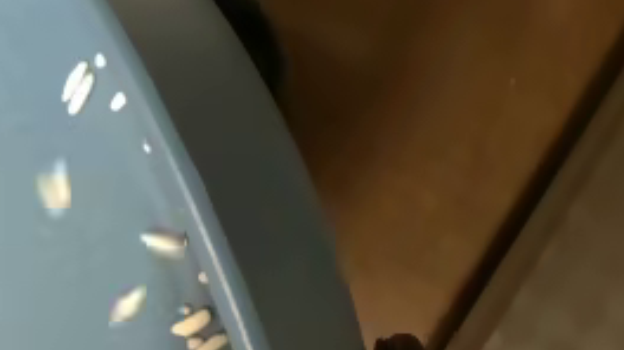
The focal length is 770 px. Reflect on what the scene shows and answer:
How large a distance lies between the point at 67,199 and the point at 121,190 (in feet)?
0.034

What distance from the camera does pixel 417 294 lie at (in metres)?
0.262

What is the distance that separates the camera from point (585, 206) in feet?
0.847

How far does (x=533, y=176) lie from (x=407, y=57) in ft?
0.194

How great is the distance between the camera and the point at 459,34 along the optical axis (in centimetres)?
26.4

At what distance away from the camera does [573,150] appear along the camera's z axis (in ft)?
0.852

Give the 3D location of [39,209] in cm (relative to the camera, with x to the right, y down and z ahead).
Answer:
(-4.3, 0.5, 12.3)

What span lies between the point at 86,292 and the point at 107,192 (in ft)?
0.055

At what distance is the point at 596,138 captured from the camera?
0.849 feet

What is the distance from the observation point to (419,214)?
10.34 inches

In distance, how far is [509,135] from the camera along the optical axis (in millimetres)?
262

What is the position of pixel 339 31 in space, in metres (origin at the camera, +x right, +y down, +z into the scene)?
(0.010, -0.050, 0.266)

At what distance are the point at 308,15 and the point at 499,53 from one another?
0.068 metres

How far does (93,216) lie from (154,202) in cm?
1.2

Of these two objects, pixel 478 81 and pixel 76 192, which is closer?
pixel 76 192

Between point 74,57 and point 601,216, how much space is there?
198 millimetres

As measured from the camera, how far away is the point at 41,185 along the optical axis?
12.2 centimetres

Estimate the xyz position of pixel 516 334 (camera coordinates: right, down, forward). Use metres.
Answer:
(0.068, 0.053, 0.258)

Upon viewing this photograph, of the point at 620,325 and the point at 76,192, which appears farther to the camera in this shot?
the point at 620,325

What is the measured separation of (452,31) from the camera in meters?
0.264
